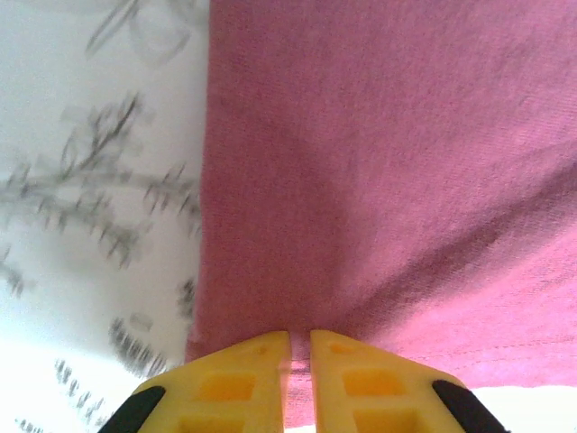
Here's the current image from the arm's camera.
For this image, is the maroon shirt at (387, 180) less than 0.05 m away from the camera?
Nope
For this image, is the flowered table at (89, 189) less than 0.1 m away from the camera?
Yep
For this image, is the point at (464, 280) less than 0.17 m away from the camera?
Yep
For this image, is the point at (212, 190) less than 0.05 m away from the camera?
Nope
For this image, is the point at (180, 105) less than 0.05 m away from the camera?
Nope
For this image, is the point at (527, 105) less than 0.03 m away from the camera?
Nope
